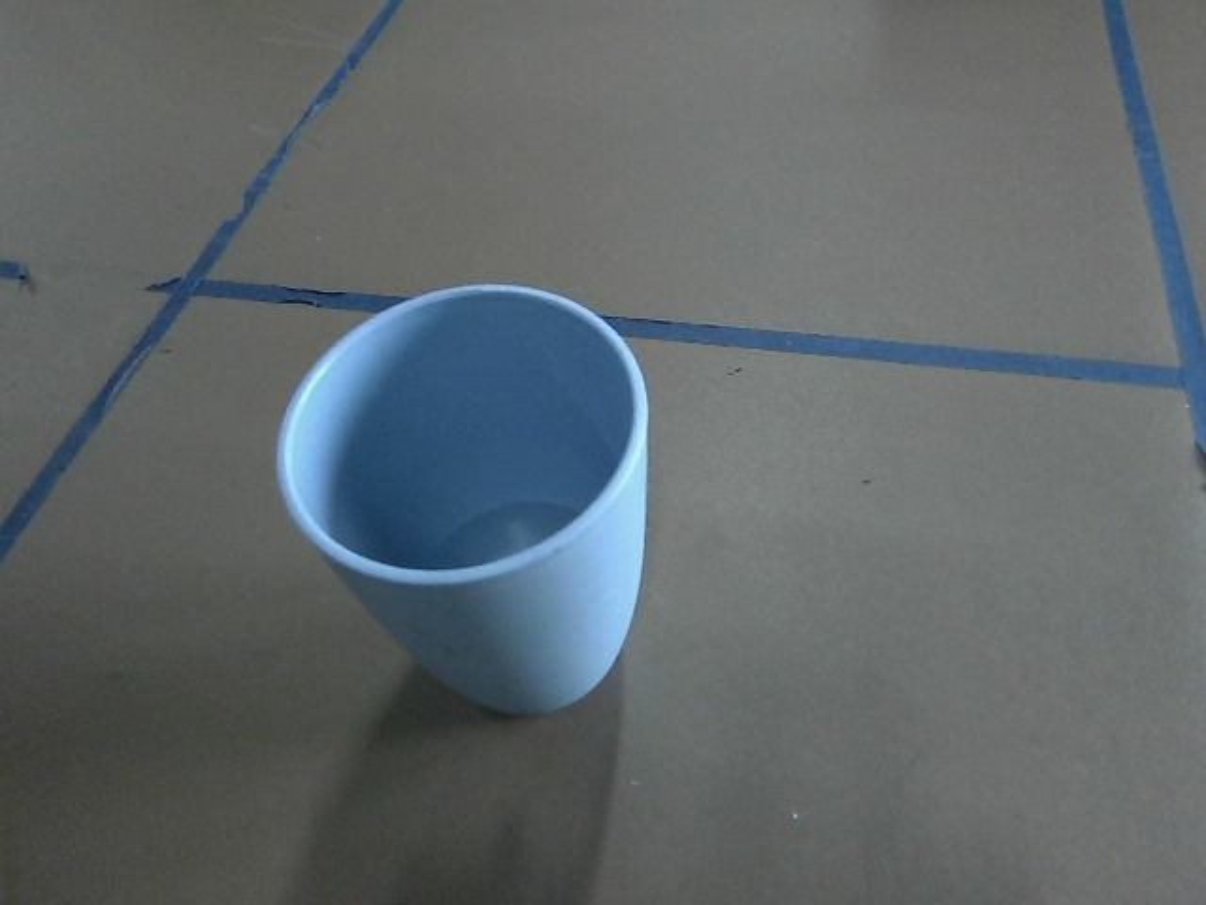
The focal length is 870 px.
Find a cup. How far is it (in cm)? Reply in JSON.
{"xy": [462, 453], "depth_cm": 23.8}
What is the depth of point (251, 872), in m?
0.230
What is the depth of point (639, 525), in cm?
19.9
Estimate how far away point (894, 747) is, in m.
0.236
